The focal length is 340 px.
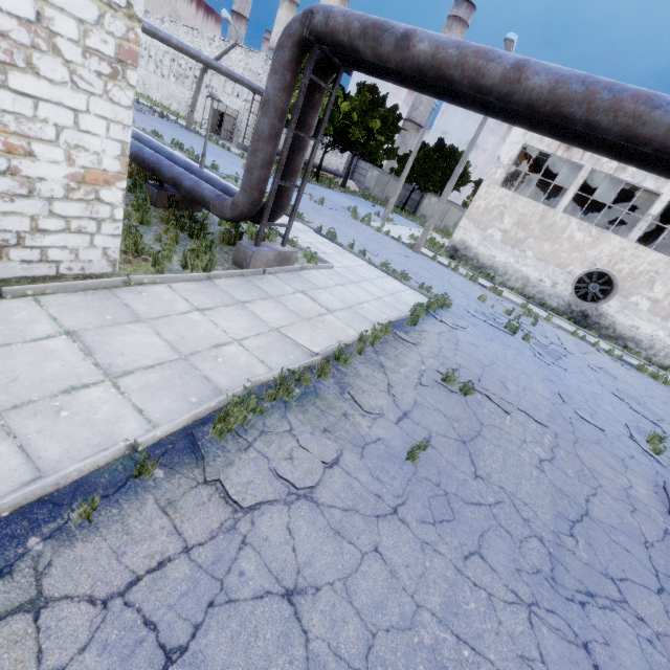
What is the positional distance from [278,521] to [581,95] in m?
6.46

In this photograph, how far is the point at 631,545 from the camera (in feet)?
17.0

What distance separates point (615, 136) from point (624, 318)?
20.4m

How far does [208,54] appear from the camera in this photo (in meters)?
32.7

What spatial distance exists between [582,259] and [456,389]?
18866mm

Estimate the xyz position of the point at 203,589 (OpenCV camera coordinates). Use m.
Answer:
(-1.05, 2.03, 2.67)

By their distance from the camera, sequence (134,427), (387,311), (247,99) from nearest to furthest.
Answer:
(134,427), (387,311), (247,99)

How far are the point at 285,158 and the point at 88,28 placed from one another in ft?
12.7

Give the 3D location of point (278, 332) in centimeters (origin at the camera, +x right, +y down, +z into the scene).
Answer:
(-108, -5, 646)

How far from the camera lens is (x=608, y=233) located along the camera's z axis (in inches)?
764

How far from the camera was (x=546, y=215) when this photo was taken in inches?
816

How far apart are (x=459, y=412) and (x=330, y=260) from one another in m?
7.42

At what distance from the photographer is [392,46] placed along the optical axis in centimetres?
554

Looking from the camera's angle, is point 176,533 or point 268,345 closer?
point 176,533

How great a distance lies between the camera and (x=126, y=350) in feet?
14.7

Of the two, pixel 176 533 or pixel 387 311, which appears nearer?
pixel 176 533

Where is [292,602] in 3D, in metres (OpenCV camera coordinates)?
(-0.36, 2.26, 2.83)

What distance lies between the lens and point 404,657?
2.81 metres

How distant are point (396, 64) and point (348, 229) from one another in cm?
1291

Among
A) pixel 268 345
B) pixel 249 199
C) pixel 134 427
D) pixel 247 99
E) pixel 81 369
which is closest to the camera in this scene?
pixel 134 427

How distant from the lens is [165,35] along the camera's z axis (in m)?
21.3

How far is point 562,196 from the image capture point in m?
22.4

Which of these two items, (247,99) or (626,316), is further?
(247,99)
